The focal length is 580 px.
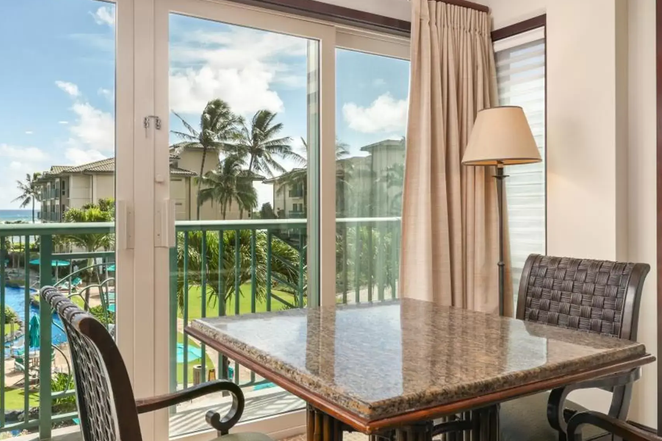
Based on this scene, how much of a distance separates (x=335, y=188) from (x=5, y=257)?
1.63 m

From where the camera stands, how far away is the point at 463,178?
11.2 ft

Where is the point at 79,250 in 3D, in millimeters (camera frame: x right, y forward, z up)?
(-1105, 2482, -130)

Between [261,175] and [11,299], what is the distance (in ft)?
4.20

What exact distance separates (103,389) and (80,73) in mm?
1732

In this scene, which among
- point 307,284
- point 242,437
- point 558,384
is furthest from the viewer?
point 307,284

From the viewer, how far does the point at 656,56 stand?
2.78m

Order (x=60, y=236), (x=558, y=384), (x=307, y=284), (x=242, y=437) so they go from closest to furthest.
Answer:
(x=558, y=384) < (x=242, y=437) < (x=60, y=236) < (x=307, y=284)

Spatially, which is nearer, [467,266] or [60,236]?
[60,236]

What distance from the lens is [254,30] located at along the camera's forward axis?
285 cm

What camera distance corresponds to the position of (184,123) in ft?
8.78

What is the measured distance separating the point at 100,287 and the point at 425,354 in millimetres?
1650

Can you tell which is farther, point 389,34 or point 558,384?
point 389,34

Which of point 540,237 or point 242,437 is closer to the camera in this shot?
point 242,437

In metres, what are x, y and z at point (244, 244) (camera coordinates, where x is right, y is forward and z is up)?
(-0.45, 3.00, -0.12)

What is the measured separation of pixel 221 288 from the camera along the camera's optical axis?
301 cm

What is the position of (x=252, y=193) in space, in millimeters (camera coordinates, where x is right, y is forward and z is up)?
(-400, 2914, 139)

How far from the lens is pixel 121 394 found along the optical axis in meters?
1.05

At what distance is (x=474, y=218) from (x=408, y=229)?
433 mm

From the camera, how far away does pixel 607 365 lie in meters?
1.44

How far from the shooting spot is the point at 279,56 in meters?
2.97

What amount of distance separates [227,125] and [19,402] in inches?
62.6

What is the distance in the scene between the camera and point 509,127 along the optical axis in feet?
9.49
